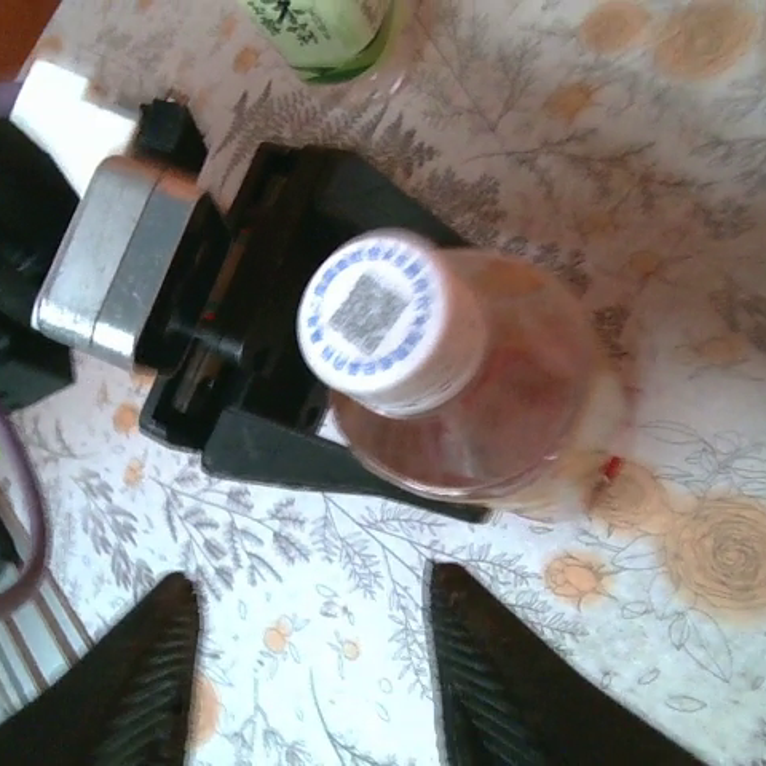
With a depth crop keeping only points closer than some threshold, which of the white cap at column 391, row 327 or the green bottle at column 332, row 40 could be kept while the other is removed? The white cap.
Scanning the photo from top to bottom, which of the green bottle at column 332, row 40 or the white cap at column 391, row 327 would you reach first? The green bottle.
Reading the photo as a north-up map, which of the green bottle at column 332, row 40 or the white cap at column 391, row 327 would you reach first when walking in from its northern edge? The green bottle.
